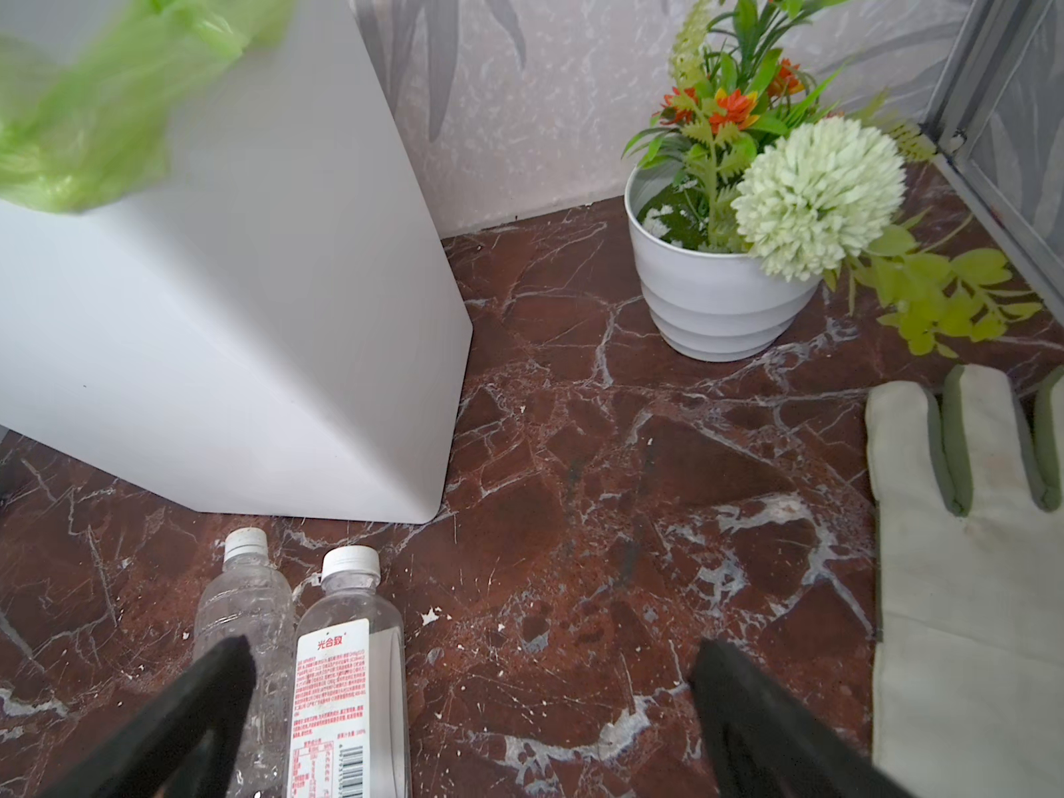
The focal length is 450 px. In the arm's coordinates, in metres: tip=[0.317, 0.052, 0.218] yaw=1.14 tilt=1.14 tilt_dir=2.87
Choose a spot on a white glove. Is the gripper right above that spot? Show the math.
White glove: at (999, 650)
Going straight down, the gripper lands at: (585, 722)
Offset right in the picture ≈ 0.194 m
Offset up in the picture ≈ 0.020 m
Picture right, in the arm's axes = (cos(yaw), sin(yaw)) = (cos(1.14), sin(1.14)) = (0.418, 0.909)
Picture up, in the arm's axes = (-sin(yaw), cos(yaw)) = (-0.909, 0.418)
Move = offset right * picture right + offset up * picture up = 0.194 * (0.418, 0.909) + 0.020 * (-0.909, 0.418) = (0.063, 0.185) m
New position = tip + move = (0.317, 0.052) + (0.063, 0.185) = (0.380, 0.237) m
Length of the move = sqrt(0.063^2 + 0.185^2) = 0.195 m
Lined up (within 0.02 m)? 0.195 >= 0.02, so no
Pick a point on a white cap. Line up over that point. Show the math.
White cap: at (352, 558)
Going straight down, the gripper lands at: (585, 722)
Offset right in the picture ≈ -0.139 m
Offset up in the picture ≈ 0.091 m
Picture right, in the arm's axes = (cos(yaw), sin(yaw)) = (cos(1.14), sin(1.14)) = (0.418, 0.909)
Picture up, in the arm's axes = (-sin(yaw), cos(yaw)) = (-0.909, 0.418)
Move = offset right * picture right + offset up * picture up = -0.139 * (0.418, 0.909) + 0.091 * (-0.909, 0.418) = (-0.141, -0.088) m
New position = tip + move = (0.317, 0.052) + (-0.141, -0.088) = (0.176, -0.036) m
Length of the move = sqrt((-0.141)^2 + (-0.088)^2) = 0.166 m
Lined up already (within 0.02 m)? 0.166 >= 0.02, so no
